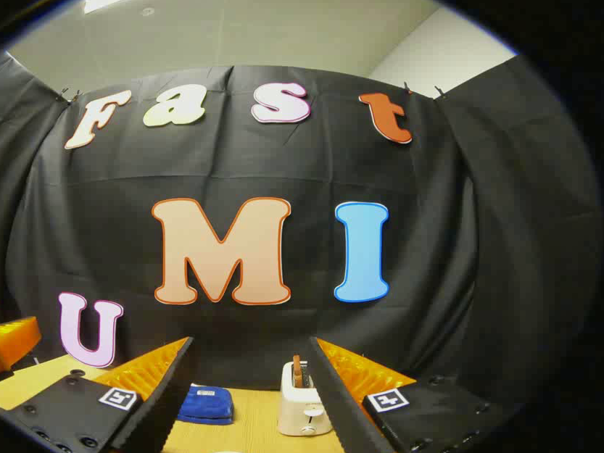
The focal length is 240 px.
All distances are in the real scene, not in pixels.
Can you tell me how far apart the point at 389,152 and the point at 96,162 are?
982 mm

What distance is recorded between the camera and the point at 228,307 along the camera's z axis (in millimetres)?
566

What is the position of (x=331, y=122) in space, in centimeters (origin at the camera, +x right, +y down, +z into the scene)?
(11.8, -41.1, 74.4)

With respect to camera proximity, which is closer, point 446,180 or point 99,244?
point 99,244

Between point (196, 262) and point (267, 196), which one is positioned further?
point (267, 196)

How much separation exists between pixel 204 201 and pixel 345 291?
473 mm

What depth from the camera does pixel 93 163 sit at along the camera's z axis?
1.615 ft

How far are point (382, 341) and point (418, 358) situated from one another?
0.578 ft

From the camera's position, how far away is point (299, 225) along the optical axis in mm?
629

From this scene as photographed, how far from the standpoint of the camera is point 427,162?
76.5 cm

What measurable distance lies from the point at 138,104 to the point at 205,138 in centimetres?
36.7

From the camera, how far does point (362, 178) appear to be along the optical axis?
2.292 ft

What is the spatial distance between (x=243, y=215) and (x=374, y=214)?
0.374 metres

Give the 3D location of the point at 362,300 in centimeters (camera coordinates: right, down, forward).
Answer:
(17.7, 22.9, 60.8)

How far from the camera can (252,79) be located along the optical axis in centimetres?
77.2

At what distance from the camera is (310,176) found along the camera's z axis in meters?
0.666

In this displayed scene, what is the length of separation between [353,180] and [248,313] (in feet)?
1.750

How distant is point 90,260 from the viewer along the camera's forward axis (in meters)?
0.462

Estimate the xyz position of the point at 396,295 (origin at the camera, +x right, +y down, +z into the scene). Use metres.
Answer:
(0.283, 0.219, 0.617)

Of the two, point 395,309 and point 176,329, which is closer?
point 176,329

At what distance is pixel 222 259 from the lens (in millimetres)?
562
